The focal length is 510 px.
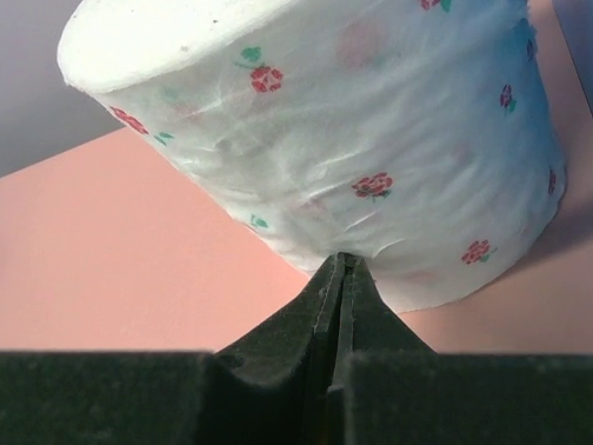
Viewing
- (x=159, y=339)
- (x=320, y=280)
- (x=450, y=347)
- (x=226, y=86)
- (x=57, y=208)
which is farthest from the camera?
(x=57, y=208)

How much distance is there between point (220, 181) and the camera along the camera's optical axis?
123 mm

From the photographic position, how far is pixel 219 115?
10.2 cm

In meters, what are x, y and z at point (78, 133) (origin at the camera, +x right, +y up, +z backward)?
(-0.181, 0.075, -0.452)

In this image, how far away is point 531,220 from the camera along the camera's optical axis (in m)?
0.149

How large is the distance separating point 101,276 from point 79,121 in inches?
8.31

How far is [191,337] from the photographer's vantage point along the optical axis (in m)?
0.221

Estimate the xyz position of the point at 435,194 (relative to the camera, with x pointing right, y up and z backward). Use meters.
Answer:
(0.035, 0.007, -0.124)

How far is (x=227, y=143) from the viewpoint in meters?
0.108

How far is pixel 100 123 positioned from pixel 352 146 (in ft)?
1.246

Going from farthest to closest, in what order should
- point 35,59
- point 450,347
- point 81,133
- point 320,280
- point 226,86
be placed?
point 81,133 → point 35,59 → point 450,347 → point 320,280 → point 226,86

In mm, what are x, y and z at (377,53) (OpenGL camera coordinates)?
(15, 32, -94)

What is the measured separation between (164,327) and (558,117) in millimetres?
184

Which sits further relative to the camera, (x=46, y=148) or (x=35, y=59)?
(x=46, y=148)

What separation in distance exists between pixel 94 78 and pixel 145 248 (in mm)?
176

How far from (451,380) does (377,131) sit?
0.080 metres

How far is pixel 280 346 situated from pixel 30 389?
2.01 inches

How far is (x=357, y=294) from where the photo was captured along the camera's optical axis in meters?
0.110

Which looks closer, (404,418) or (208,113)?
(404,418)

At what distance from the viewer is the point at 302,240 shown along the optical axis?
137 mm

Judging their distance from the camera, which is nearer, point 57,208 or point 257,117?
point 257,117

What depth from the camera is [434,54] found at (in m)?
0.098

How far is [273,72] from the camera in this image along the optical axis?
94mm
